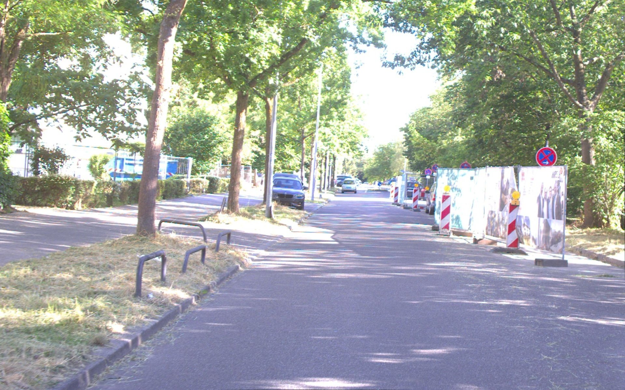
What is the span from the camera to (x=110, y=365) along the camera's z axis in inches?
334

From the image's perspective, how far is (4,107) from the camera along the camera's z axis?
85.4 feet

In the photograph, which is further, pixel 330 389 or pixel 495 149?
pixel 495 149

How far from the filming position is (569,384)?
8.59m

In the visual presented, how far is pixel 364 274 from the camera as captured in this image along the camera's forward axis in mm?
18034

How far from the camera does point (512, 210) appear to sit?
26681mm

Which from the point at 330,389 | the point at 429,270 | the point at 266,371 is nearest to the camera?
the point at 330,389

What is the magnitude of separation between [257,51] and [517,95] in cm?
2240

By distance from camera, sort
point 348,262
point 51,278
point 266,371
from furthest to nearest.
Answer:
point 348,262, point 51,278, point 266,371

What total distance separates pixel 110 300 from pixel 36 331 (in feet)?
6.03

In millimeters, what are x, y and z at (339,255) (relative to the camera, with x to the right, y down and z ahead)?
(570, 1259, 21935)

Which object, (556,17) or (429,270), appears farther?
(556,17)

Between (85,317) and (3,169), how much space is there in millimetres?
17629

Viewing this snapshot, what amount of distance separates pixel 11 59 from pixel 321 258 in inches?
419

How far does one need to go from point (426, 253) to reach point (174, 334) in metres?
13.4

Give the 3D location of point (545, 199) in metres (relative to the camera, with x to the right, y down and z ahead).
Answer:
(5.00, 0.17, 23.67)

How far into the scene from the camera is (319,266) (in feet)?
63.2

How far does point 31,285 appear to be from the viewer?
1234 centimetres

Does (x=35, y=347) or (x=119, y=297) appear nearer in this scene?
(x=35, y=347)

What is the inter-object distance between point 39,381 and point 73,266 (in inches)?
290

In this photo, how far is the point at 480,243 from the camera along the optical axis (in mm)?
28491

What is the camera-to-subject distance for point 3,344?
330 inches

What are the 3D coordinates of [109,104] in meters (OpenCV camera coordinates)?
(-6.66, -2.86, 36.95)
